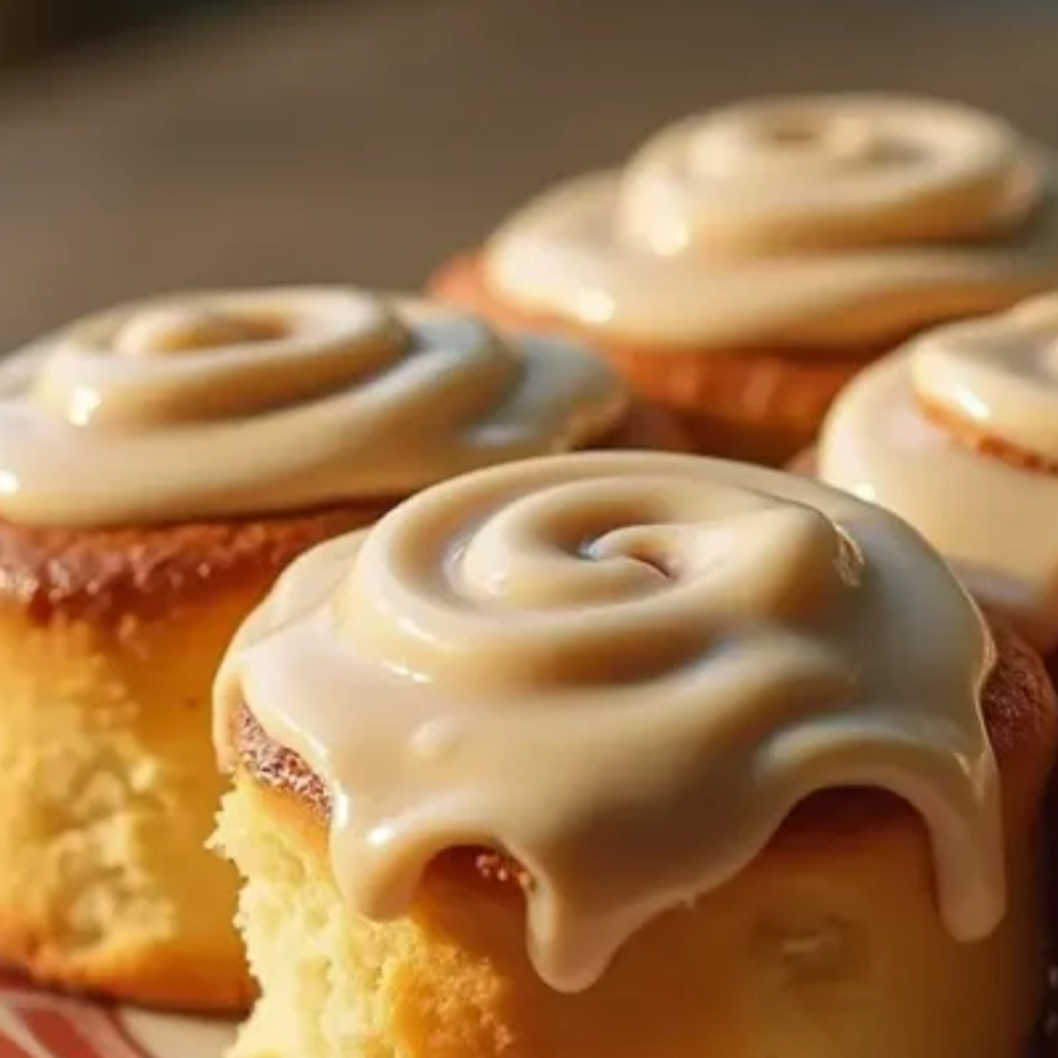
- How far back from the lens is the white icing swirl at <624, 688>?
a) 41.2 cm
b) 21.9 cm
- a) 41.2 cm
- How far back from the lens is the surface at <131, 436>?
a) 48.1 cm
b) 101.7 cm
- a) 48.1 cm
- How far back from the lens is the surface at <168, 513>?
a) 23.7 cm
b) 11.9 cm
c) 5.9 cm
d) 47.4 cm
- d) 47.4 cm
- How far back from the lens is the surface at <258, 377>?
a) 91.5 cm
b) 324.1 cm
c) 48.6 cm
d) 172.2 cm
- c) 48.6 cm
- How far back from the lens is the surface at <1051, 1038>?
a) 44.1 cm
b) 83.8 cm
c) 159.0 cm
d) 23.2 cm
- a) 44.1 cm
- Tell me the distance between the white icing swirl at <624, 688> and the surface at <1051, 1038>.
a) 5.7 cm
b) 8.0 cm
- a) 5.7 cm
